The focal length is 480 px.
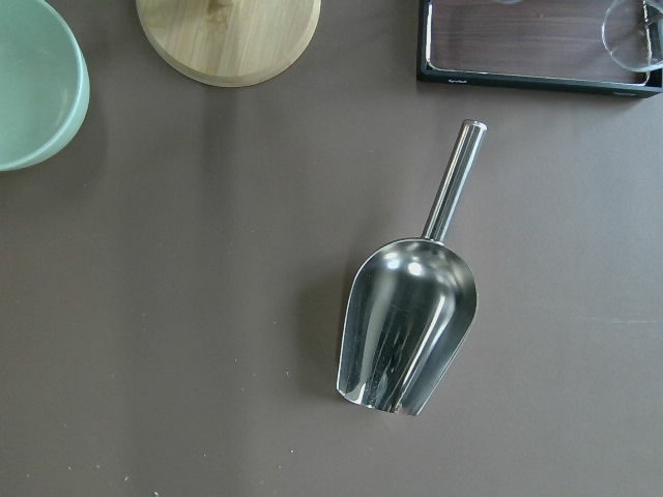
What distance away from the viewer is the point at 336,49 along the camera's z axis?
402mm

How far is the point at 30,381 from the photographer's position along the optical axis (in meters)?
0.379

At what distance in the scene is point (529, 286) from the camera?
40.5 cm

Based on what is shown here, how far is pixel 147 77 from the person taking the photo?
39.2 centimetres

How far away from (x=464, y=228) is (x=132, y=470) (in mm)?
334

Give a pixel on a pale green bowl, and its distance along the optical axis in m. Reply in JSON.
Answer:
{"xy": [31, 84], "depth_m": 0.374}

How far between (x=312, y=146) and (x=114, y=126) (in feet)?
0.529

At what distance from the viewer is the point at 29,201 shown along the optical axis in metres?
0.383

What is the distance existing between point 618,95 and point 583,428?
28.7 centimetres

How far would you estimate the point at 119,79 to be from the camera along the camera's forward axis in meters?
0.391

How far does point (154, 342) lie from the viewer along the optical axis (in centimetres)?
38.6

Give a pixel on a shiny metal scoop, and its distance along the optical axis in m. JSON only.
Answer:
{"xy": [405, 320], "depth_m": 0.376}

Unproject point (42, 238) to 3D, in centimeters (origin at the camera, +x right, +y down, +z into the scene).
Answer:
(-23.2, -0.7, 38.3)

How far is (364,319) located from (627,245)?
0.239 metres

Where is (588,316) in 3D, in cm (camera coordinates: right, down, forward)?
(21.8, 5.9, 40.7)

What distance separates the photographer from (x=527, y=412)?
402 millimetres
